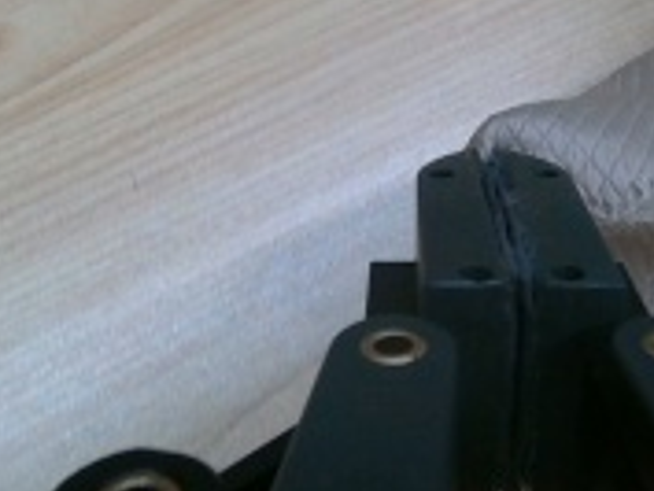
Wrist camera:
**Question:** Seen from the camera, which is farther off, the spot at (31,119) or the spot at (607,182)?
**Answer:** Comparing the spot at (607,182) and the spot at (31,119), the more distant object is the spot at (31,119).

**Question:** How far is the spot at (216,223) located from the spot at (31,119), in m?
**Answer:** Measured point to point, the spot at (216,223) and the spot at (31,119) are 0.044 meters apart.

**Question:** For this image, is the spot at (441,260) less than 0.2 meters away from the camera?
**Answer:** yes

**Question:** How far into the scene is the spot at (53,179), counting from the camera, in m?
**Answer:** The picture puts the spot at (53,179) at a depth of 0.158 meters.

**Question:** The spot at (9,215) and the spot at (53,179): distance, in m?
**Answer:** Measured in 3D, the distance from the spot at (9,215) to the spot at (53,179) is 0.010 meters.

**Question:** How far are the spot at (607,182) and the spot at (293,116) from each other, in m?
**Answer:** Going straight from the spot at (607,182) to the spot at (293,116) covers 0.073 meters.

